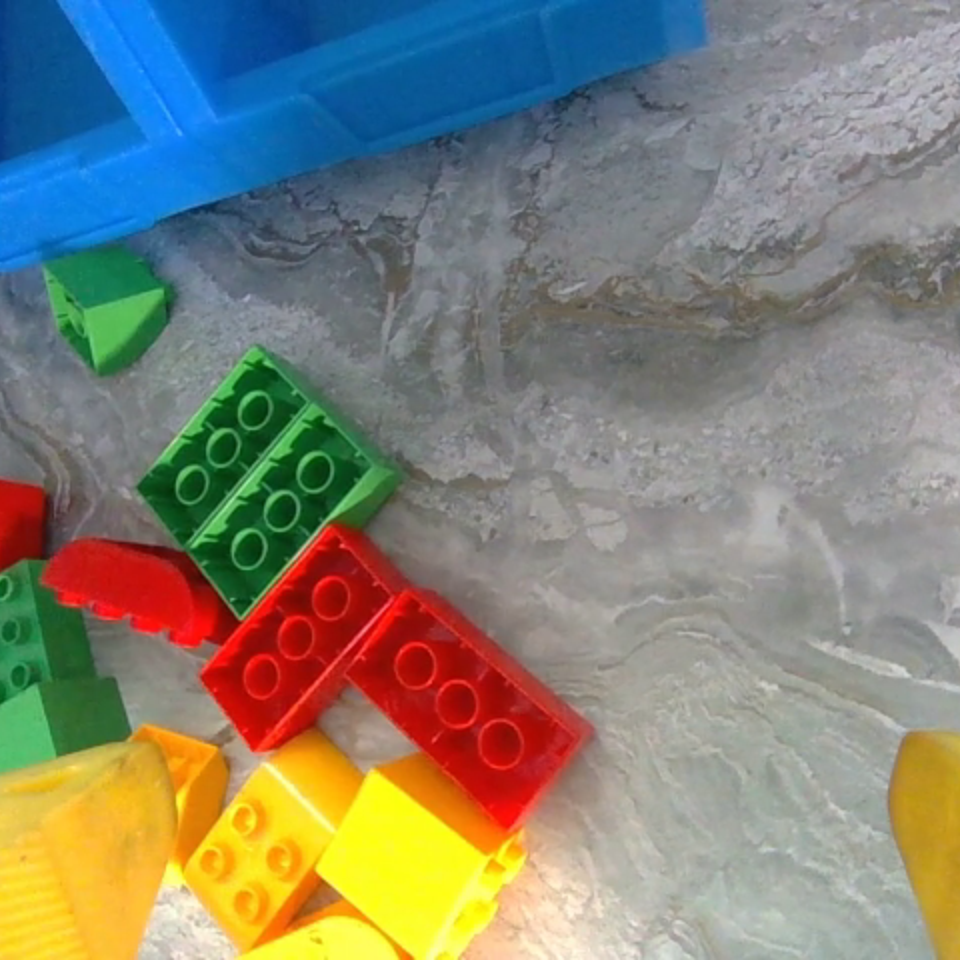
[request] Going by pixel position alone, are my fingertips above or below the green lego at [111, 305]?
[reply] The fingertips appear below the green lego at [111, 305] in the photo.
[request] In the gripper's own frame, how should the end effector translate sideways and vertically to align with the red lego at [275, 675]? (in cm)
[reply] The gripper should go 7.5 cm left and 8.0 cm down.
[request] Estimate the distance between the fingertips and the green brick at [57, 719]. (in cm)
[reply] 21.5 cm from the fingertips.
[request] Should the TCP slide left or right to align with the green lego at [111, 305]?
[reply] Confirmed: left.
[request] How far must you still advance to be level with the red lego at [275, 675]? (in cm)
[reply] Looks like 11.7 cm.
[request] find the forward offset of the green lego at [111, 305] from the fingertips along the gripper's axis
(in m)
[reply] Roughly 0.203 m ahead of the tips.
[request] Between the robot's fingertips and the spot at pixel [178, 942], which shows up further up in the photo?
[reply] In the photo, the robot's fingertips appear further up.
